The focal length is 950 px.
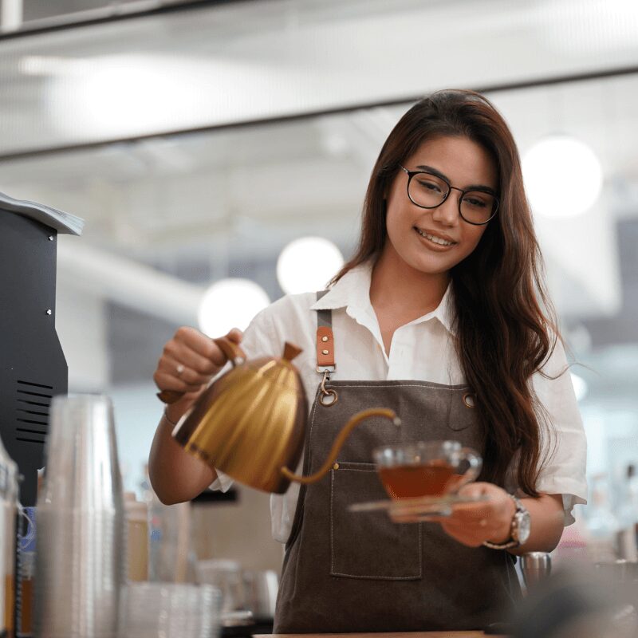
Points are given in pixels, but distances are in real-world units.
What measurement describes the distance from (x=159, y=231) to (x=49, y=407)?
18.7 feet

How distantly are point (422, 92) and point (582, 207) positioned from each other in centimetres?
115

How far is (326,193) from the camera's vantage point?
6793 mm

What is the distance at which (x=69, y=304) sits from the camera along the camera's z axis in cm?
834

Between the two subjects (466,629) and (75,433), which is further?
(466,629)

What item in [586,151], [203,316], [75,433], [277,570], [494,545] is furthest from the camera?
[203,316]

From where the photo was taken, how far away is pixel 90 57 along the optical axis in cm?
402

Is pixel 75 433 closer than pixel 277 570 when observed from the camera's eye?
Yes

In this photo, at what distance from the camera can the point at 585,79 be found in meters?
3.63

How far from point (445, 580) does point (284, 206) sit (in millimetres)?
5494

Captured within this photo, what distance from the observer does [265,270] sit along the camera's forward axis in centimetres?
788

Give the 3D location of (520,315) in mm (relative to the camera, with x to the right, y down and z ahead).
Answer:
(365, -7, 1716)

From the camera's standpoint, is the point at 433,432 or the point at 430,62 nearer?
the point at 433,432

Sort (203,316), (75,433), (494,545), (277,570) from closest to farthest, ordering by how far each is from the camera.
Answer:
(75,433) < (494,545) < (277,570) < (203,316)

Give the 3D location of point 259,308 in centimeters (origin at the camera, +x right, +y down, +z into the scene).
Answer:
(-38, -7, 600)

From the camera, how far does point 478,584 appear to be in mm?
1521

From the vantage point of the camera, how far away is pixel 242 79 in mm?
3891

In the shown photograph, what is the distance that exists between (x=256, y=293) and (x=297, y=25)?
2451mm

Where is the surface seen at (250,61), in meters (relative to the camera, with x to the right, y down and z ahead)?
(-0.28, -1.06, 3.89)

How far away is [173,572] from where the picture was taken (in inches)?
136

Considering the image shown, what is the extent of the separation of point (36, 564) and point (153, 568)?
285 cm

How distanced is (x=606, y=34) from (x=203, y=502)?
2.37 metres

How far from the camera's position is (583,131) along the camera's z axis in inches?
237
